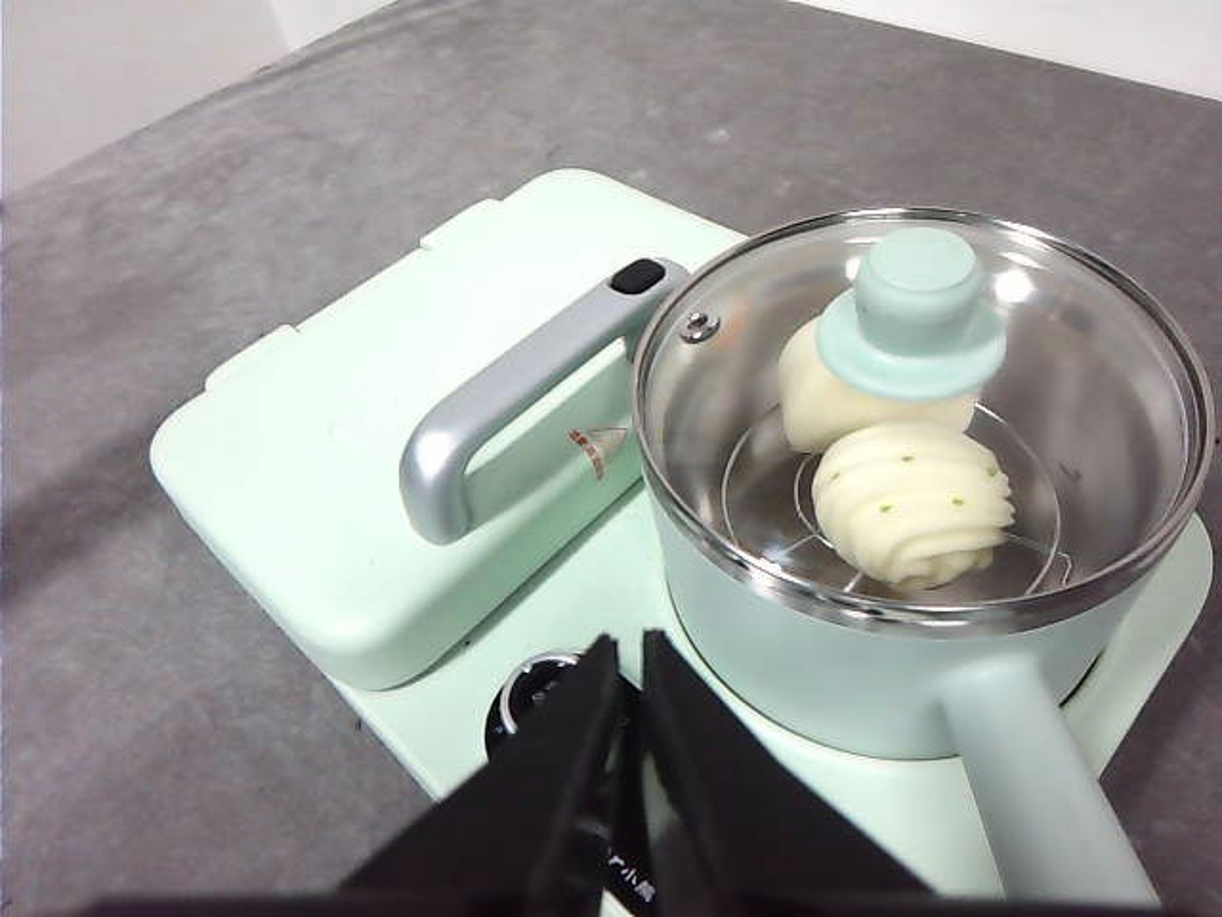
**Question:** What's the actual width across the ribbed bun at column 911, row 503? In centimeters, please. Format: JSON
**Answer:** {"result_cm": 5.6}

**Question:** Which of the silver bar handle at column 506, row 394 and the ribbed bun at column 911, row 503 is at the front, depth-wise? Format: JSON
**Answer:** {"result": "ribbed bun"}

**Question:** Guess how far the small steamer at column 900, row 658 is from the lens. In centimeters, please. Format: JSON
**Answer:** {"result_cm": 21.6}

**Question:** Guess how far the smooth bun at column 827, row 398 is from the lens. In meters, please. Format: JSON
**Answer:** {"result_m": 0.284}

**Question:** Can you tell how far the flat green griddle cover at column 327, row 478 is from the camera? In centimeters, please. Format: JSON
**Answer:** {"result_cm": 32.4}

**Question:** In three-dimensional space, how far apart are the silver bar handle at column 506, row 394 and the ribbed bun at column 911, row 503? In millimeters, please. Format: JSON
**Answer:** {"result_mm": 134}

